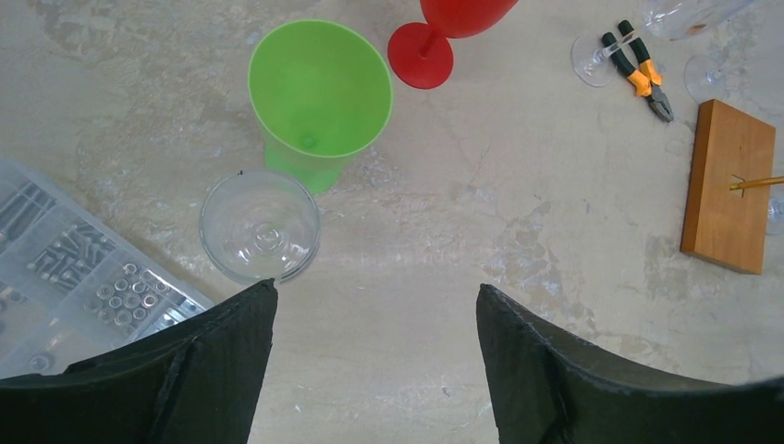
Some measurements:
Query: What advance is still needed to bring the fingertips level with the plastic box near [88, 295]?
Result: 8.9 cm
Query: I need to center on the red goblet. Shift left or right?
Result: right
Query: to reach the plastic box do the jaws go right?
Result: nope
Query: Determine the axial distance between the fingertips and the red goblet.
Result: 24.2 cm
